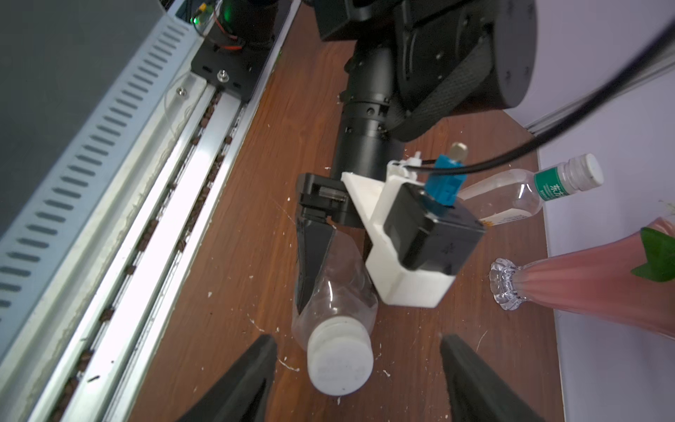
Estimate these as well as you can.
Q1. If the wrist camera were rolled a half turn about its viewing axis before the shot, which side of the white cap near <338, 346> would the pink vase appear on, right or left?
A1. Left

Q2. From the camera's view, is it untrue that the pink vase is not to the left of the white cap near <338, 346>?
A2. No

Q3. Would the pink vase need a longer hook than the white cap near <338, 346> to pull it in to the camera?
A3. Yes

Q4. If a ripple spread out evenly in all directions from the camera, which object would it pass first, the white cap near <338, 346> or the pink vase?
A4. The white cap

